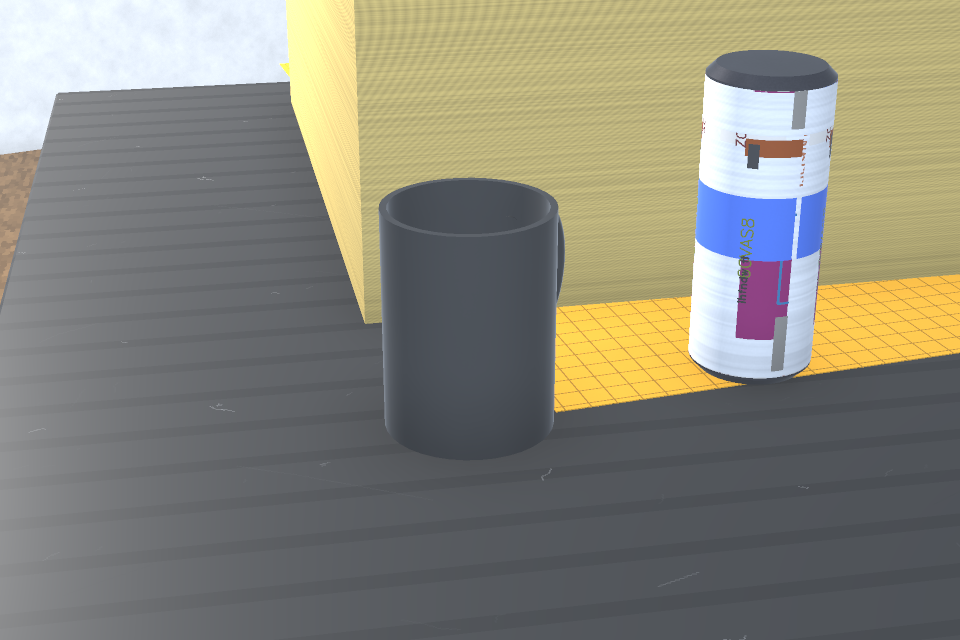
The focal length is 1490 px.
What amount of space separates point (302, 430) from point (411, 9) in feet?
0.618

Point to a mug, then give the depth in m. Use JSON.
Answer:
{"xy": [469, 315], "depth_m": 0.551}

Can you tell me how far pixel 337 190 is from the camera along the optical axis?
2.543 feet

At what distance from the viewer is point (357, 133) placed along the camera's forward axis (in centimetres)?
66.4

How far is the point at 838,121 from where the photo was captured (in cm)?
70.5

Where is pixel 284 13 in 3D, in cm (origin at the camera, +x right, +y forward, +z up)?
(-43.4, 330.4, 68.0)

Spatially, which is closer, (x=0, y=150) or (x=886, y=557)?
(x=886, y=557)

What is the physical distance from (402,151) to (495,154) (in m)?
0.043

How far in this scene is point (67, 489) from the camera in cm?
55.6

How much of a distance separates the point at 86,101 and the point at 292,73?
155mm

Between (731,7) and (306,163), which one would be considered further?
(306,163)

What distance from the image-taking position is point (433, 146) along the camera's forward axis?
0.669m

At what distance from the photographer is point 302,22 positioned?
90.5 centimetres

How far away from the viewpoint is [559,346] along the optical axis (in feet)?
2.205

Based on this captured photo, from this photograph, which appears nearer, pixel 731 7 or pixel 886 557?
pixel 886 557

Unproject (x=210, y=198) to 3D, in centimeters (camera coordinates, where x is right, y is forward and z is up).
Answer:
(-15.6, 86.2, 7.0)

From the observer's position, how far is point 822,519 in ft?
1.759

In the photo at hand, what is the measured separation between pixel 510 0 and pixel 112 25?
2652 mm
